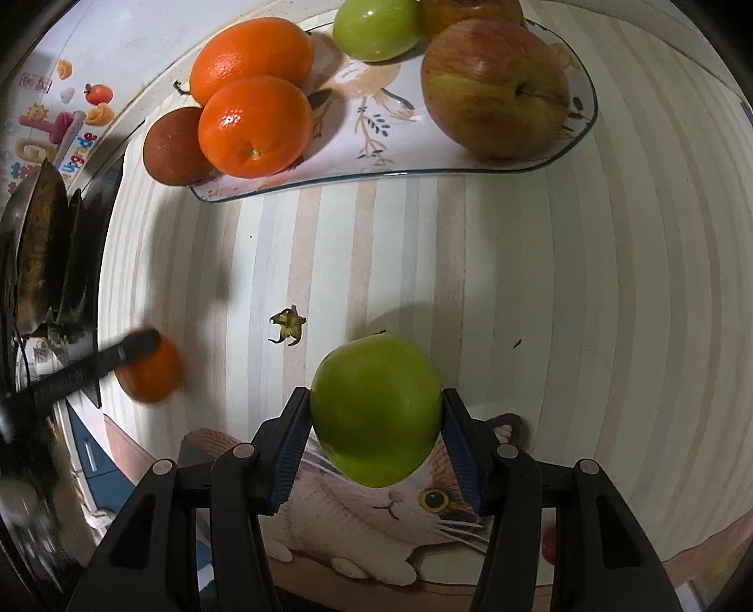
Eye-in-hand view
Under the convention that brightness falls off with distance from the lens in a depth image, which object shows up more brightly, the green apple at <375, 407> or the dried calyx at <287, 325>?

the green apple

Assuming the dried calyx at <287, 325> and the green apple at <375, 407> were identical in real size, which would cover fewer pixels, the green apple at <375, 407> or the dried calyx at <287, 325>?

the dried calyx

